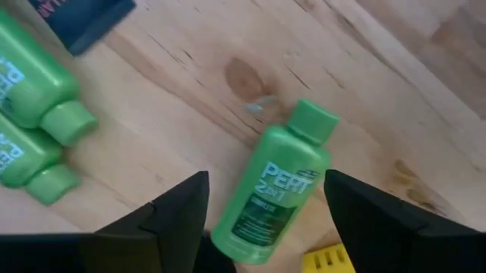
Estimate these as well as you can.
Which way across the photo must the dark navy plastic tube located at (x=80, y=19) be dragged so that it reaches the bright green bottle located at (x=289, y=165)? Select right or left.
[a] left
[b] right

b

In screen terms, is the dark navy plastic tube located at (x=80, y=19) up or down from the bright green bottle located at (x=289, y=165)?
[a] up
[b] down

a

